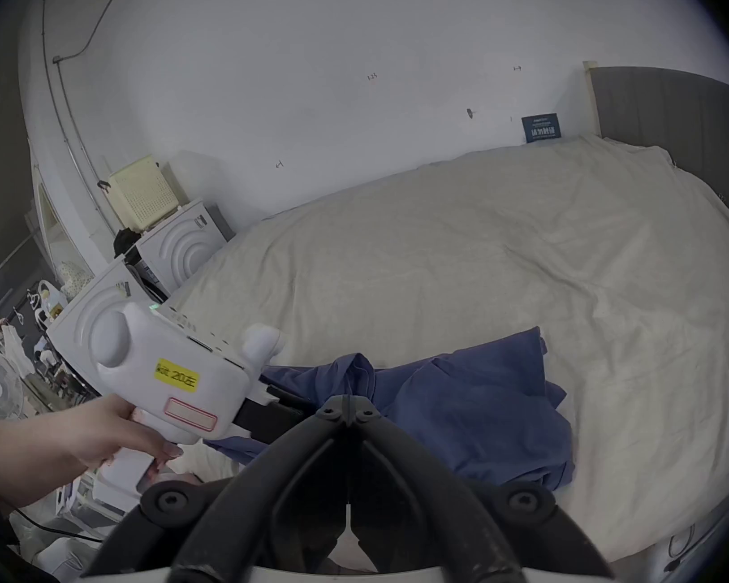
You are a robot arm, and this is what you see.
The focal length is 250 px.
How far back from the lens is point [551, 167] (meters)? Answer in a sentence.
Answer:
Point [551, 167] has a depth from the camera of 0.535 m.
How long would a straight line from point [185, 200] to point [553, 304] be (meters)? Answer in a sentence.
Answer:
The direct distance between point [185, 200] and point [553, 304] works out to 2.058 m.
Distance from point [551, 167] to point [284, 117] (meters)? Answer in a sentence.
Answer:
The distance of point [284, 117] from point [551, 167] is about 1.136 m.
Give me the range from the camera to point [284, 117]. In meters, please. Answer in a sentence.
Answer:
Point [284, 117] lies at roughly 1.003 m from the camera.
